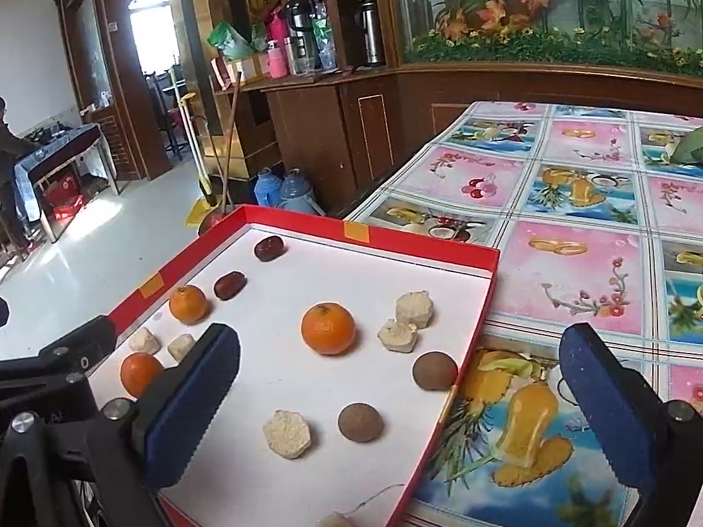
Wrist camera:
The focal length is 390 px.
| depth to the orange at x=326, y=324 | 23.2 centimetres. |
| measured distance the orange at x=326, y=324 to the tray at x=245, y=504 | 12.2 centimetres. |
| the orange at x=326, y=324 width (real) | 3.5 centimetres. |
